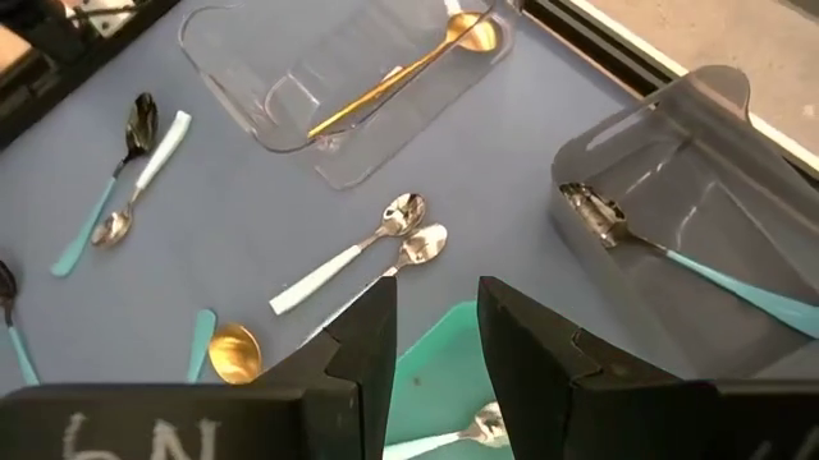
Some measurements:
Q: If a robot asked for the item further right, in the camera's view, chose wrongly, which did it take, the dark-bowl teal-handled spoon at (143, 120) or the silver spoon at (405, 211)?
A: The dark-bowl teal-handled spoon
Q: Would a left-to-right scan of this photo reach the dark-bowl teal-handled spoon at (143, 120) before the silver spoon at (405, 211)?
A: Yes
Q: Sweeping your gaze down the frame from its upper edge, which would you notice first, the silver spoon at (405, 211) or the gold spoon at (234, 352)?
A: The silver spoon
